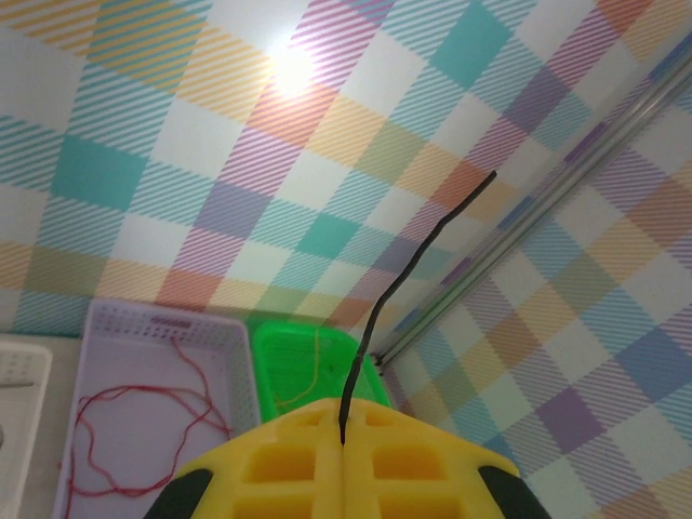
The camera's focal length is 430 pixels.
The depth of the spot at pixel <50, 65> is 41 centimeters.
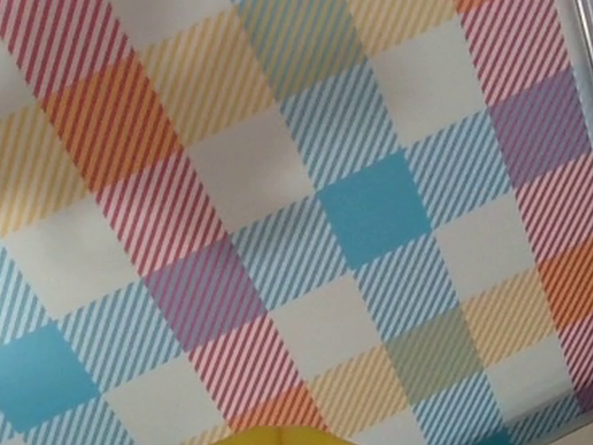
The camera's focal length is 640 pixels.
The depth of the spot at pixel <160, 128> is 52 centimeters.
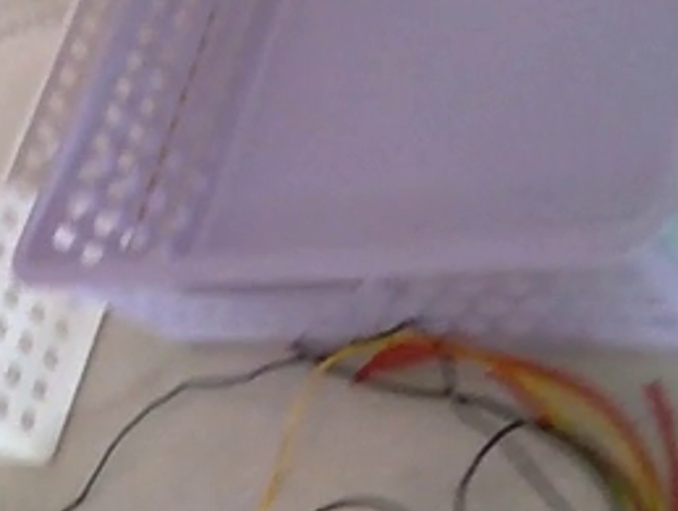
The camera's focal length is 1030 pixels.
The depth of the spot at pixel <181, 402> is 42 centimeters.
